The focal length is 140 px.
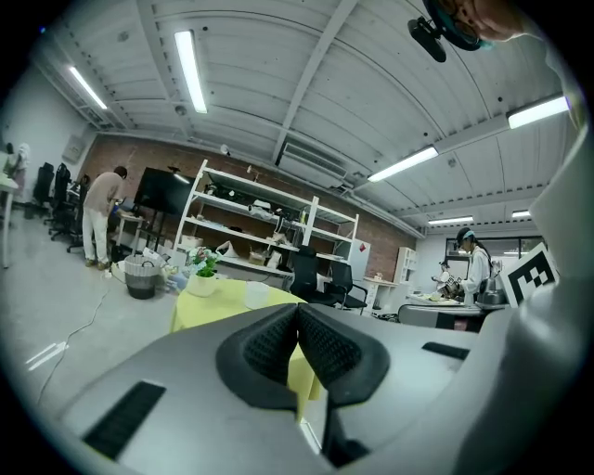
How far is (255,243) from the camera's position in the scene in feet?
9.55

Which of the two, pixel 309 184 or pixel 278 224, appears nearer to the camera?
pixel 278 224

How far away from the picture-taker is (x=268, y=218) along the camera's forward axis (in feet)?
7.68

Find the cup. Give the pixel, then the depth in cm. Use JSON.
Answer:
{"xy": [256, 294], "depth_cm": 52.7}

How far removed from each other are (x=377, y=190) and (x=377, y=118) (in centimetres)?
226.2

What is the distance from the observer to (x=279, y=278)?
3014 millimetres

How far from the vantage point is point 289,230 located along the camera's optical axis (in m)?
3.18

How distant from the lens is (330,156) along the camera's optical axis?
2728 millimetres

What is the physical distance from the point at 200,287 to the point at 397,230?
19.051 feet

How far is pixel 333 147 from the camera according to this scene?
2.47 metres

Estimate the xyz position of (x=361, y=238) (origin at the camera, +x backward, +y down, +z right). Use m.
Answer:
(-3.894, 0.092, 1.907)

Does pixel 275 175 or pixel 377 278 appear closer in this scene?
pixel 275 175

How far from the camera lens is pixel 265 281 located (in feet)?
9.54

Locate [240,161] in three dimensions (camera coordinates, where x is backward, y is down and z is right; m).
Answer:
(-2.895, -1.705, -1.275)

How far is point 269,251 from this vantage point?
8.287ft

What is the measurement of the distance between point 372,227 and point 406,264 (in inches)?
82.96

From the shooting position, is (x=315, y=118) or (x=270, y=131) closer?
(x=315, y=118)

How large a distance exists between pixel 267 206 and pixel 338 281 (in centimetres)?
180.2
